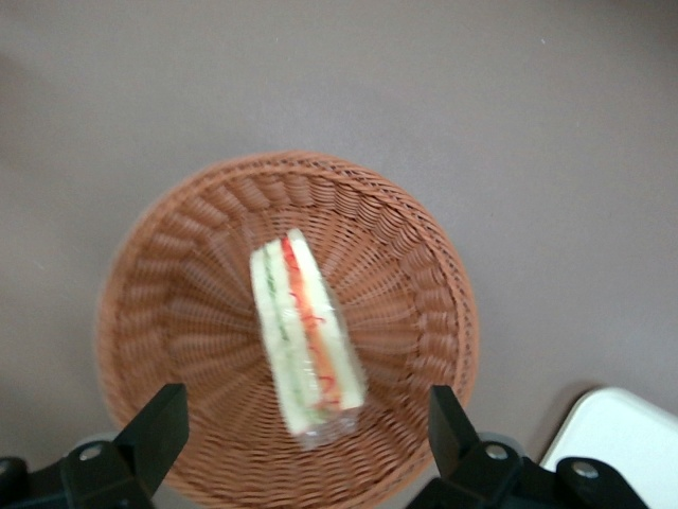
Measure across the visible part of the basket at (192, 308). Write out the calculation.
True span ≈ 28.7 cm
Opposite edges: (97, 330), (477, 330)
Span in the image = 477 - 97 = 380 px
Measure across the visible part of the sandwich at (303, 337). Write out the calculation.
True span ≈ 5.4 cm
Opposite edges: (266, 353), (343, 322)
Span in the image = √((343 - 266)² + (353 - 322)²) = 83 px
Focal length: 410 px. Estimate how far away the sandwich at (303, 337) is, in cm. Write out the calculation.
Depth = focal length · true span / span in the image = 410 · 5.4 / 83 = 26.7 cm
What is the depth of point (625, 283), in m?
0.376
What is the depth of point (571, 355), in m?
0.378
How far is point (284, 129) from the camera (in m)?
0.355
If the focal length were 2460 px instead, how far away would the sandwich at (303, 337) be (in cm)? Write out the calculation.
Depth = focal length · true span / span in the image = 2460 · 5.4 / 83 = 160.0 cm
